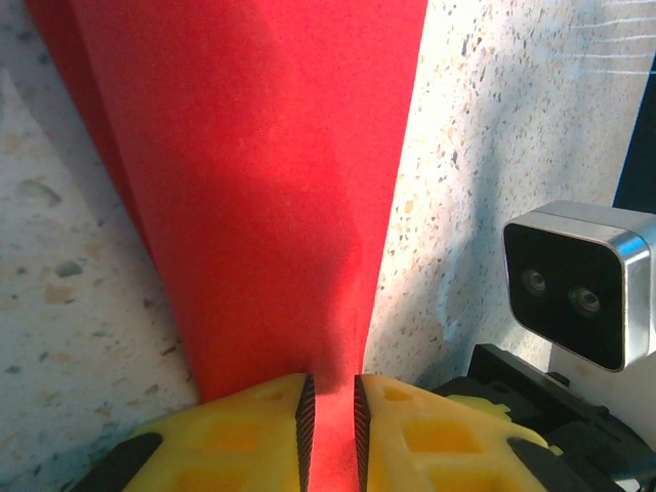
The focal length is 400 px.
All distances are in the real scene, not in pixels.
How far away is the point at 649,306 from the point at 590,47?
169 millimetres

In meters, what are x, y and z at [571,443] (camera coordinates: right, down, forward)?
(0.069, 0.056, 0.112)

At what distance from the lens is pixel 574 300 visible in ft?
0.386

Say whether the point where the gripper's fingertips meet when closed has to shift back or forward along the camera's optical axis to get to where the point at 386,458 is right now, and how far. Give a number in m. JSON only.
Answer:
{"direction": "back", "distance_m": 0.035}

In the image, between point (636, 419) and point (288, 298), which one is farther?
point (636, 419)

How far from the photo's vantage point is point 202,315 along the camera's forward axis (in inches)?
2.65

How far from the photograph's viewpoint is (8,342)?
0.050 meters

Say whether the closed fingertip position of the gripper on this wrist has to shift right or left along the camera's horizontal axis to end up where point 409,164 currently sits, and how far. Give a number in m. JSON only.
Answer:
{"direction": "right", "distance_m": 0.021}

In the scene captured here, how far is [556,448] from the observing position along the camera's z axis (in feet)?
0.364

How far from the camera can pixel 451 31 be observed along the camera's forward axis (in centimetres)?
10.7

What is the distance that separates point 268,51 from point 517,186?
0.494 ft

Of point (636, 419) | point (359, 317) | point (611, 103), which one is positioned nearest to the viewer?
point (359, 317)

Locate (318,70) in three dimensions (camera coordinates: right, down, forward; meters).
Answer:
(-0.002, -0.031, 0.071)

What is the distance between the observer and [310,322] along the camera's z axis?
84mm

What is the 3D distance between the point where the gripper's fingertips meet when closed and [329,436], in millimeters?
19

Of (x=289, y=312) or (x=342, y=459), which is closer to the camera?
(x=289, y=312)

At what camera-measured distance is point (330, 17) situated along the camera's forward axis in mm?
70

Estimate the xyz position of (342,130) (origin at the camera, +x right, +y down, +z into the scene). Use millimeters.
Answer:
(3, -23, 79)

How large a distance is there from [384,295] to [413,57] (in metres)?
0.063

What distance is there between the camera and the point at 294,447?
6.5 cm

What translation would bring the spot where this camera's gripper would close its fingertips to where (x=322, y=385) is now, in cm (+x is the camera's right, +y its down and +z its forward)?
(-0.3, -0.1, 0.1)

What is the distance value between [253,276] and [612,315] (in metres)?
0.098

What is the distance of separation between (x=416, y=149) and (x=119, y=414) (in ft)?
0.298

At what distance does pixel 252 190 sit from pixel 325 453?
75mm

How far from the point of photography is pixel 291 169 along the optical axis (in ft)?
0.229

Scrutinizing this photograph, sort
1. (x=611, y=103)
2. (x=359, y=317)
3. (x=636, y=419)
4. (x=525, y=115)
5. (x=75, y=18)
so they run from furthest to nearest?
(x=611, y=103) > (x=525, y=115) > (x=636, y=419) > (x=359, y=317) > (x=75, y=18)

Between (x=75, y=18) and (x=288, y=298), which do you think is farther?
(x=288, y=298)
